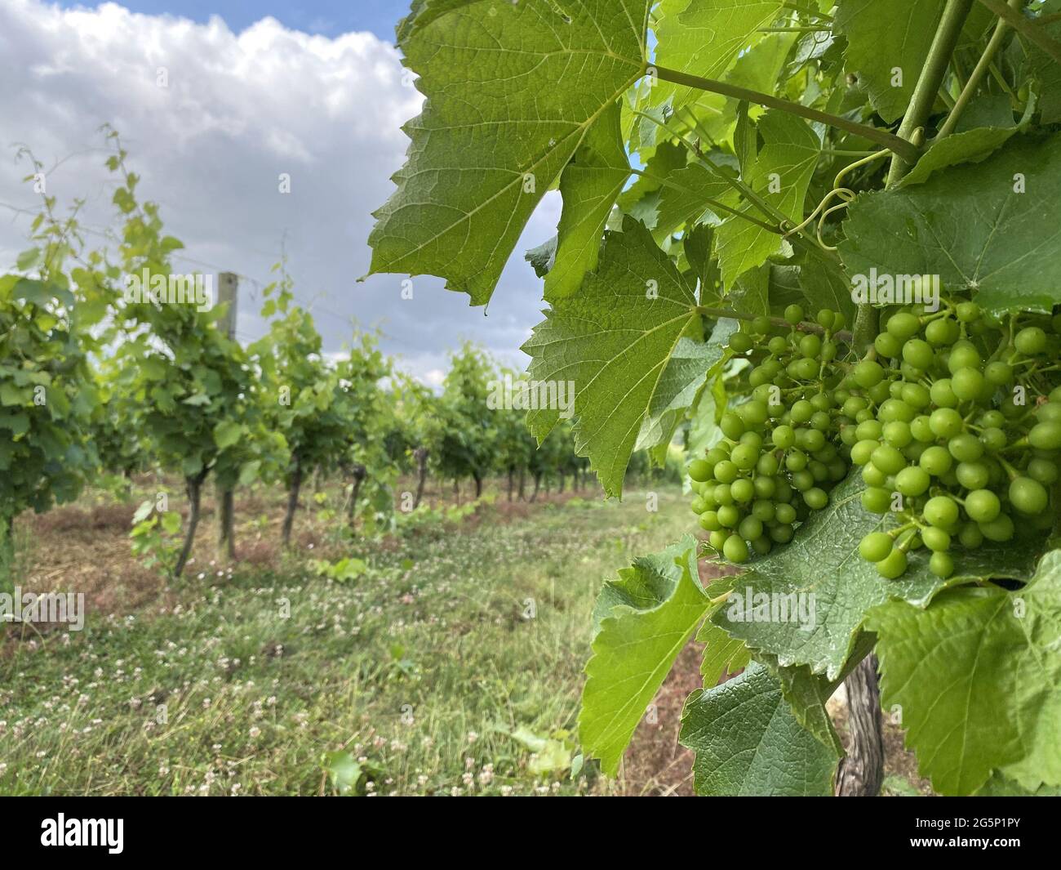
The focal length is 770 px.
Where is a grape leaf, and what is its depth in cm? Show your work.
Pixel: (842, 583)
Endpoints: (712, 618), (1040, 548)
Span in pixels = √((1040 − 712)² + (618 − 548)²) = 335 px
Real span ≈ 11.0 cm
Depth = focal length × real span / span in pixels = 770 × 11.0 / 335 = 25.3 cm
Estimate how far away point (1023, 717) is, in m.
0.223
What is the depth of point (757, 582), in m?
0.265
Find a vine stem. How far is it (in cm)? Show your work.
Pixel: (791, 109)
Endpoints: (650, 67), (918, 150)
Span in pixels = √((918 − 650)² + (150 − 67)²) = 281 px
Real span ≈ 9.3 cm
Depth = focal length × real span / span in pixels = 770 × 9.3 / 281 = 25.5 cm
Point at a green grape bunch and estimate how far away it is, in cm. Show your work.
Pixel: (775, 437)
Endpoints: (735, 562), (820, 311)
Span in pixels = √((820 − 735)² + (562 − 311)²) = 265 px
Real span ≈ 9.6 cm
Depth = focal length × real span / span in pixels = 770 × 9.6 / 265 = 27.9 cm
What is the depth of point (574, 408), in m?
0.341
